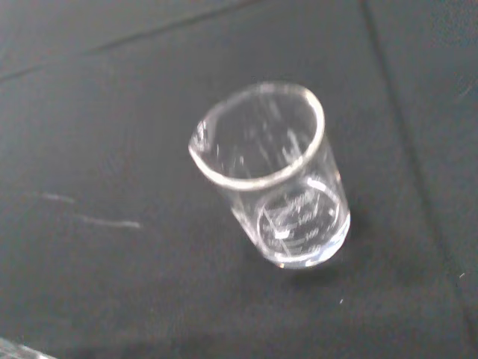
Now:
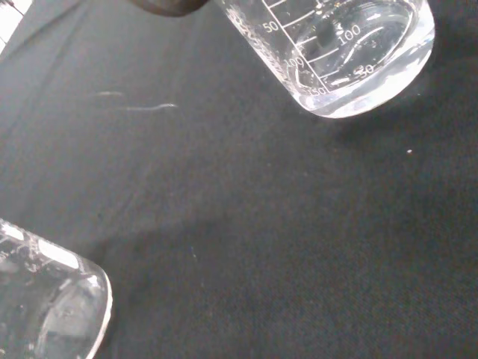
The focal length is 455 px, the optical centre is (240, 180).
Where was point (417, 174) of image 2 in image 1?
[348, 319]
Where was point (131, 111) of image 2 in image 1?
[90, 222]
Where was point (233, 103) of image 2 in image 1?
[199, 236]
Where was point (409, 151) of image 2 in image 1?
[342, 300]
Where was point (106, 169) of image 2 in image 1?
[71, 278]
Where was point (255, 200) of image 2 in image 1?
[232, 325]
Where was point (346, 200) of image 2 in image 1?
[304, 332]
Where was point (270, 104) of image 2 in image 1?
[233, 244]
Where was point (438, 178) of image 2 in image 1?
[361, 323]
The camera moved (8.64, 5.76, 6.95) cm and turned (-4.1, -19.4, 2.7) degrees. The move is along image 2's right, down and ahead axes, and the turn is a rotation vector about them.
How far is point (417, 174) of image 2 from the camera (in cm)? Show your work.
Match in image 1: (348, 319)
Lens distortion: small
Without the rotation = (348, 319) rotated by (4.1, 19.4, -2.7) degrees = (535, 293)
Disparity in y = 293 - 174 = 119 px
Pixels from centre = 293 - 180 = 113 px
Depth = (focal length × move down - pixels from centre × move ahead) / disparity = (455 × 5.76 - 113 × 6.95) / 119 = (2620.8 - 785.35) / 119 = 1835.45 / 119 = 15.4 cm
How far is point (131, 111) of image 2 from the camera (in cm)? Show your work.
Match in image 1: (90, 222)
Lens distortion: small
Without the rotation = (90, 222) rotated by (4.1, 19.4, -2.7) degrees = (251, 191)
Disparity in x = 251 - 131 = 120 px
Pixels from centre = 251 - 240 = 11 px
Depth = (focal length × move right - pixels from centre × move ahead) / disparity = (455 × 8.64 - 11 × 6.95) / 120 = (3931.2 - 76.45) / 120 = 3854.75 / 120 = 32.1 cm
